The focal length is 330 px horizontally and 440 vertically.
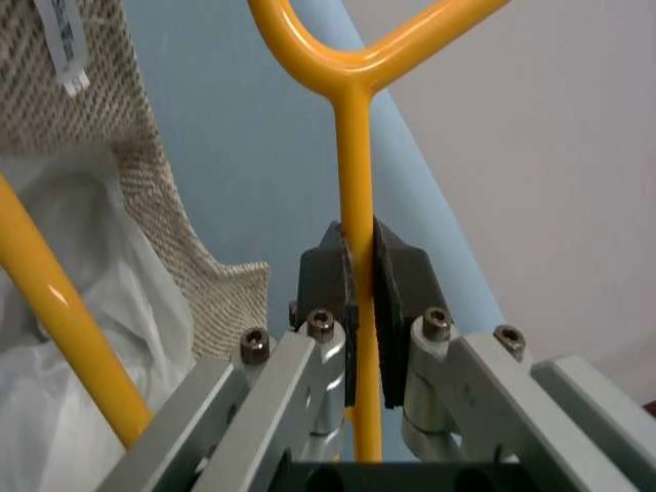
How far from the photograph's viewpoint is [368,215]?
12.3cm

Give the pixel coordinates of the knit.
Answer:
(84, 95)

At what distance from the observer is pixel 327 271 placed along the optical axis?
0.352ft

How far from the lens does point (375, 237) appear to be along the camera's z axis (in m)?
0.125

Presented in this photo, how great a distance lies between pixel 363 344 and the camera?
0.429 feet

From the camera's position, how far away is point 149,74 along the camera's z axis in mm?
531

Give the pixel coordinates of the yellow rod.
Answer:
[354,154]

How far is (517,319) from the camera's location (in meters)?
0.680

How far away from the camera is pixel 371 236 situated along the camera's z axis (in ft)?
0.412

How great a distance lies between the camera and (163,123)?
54.5 cm
